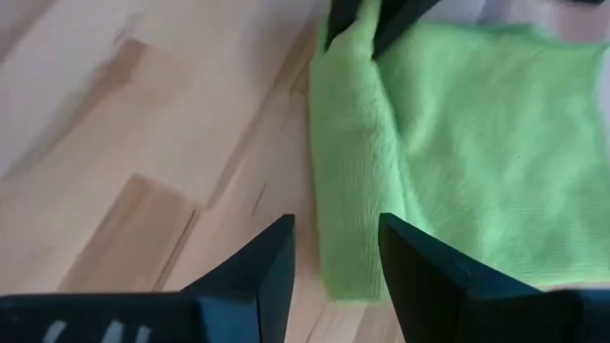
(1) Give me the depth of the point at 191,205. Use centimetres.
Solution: 15.5 cm
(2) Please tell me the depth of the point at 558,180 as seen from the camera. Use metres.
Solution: 0.179 m
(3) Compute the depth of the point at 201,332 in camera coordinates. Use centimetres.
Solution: 3.6 cm
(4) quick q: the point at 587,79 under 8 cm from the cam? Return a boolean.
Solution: false
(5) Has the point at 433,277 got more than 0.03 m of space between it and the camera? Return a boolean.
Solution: true
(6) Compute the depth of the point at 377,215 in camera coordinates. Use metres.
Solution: 0.134 m
